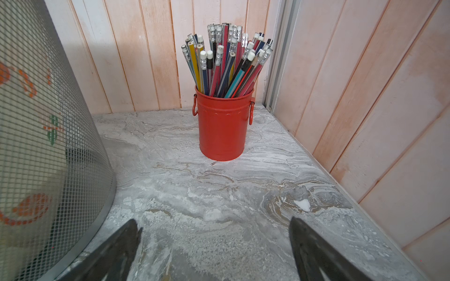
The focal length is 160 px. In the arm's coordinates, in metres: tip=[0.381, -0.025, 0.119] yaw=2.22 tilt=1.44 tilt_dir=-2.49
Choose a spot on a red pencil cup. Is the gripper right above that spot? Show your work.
Red pencil cup: pixel (225, 115)
Going straight down, the gripper lands: below the picture
Offset right in the picture ≈ 0.013 m
Offset up in the picture ≈ 0.168 m
Picture right, in the arm's axes = (cos(yaw), sin(yaw)) = (cos(2.22), sin(2.22)) = (-0.605, 0.797)
Picture up, in the arm's axes = (-sin(yaw), cos(yaw)) = (-0.797, -0.605)
Move = offset right * picture right + offset up * picture up = 0.013 * (-0.605, 0.797) + 0.168 * (-0.797, -0.605) = (-0.142, -0.091) m
Target = tip + move = (0.381, -0.025) + (-0.142, -0.091) = (0.239, -0.116) m
Length of the move = sqrt((-0.142)^2 + (-0.091)^2) = 0.169 m
Lined up (within 0.02 m)? 0.169 >= 0.02, so no
